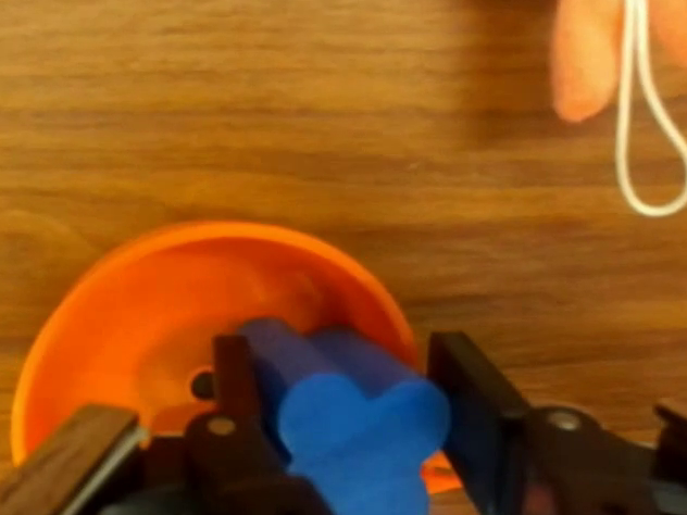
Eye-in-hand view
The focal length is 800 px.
Input: does the camera sit more than 30 cm from the orange pan located at (105,339)
Output: no
Input: Depth to the point at (236,168), please. In centimeters, please.
Output: Estimated at 18.2 cm.
Input: Let me know the depth of the point at (329,173). In centimeters, please.
Output: Roughly 18.6 cm.
Input: Going by depth from the camera, is the point at (534,310) the nearer one relative to the point at (458,342)?
Output: no
Input: How far from the camera would you say the point at (75,269) is, in centimeters?
Output: That's 18.1 cm.
Input: Guess how far the point at (192,125) is from the lens. In centimeters, please.
Output: 17.9 cm, roughly.
Input: In this picture, how far from the camera is the point at (5,325), in centimeters?
Output: The depth is 18.1 cm.
Input: Straight-line distance, the point at (192,125) to the orange pan located at (105,339), in centimeters?
Output: It's about 5.3 cm.
